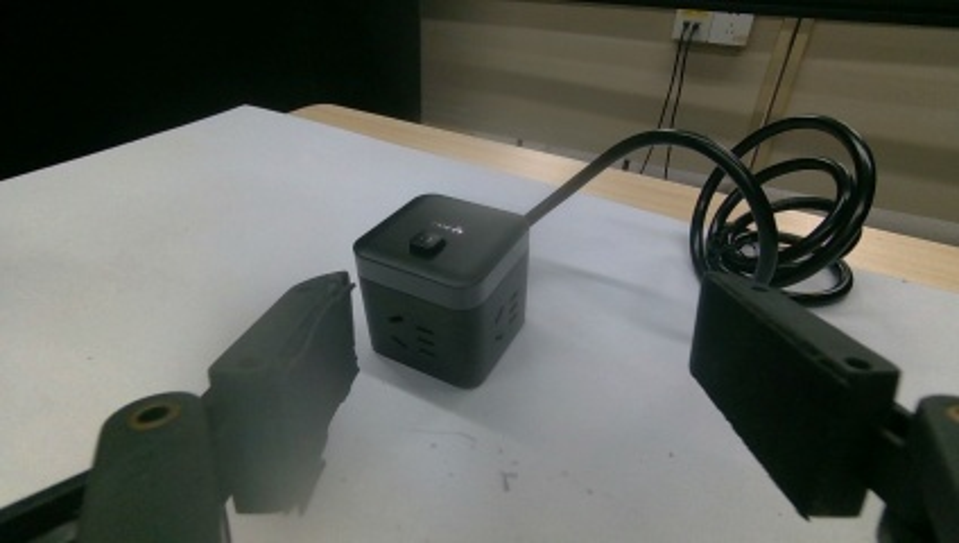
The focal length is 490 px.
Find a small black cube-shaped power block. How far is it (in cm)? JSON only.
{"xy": [444, 254], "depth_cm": 19.2}
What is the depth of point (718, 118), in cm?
130.3
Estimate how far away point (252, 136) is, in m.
0.457
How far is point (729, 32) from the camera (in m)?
1.182
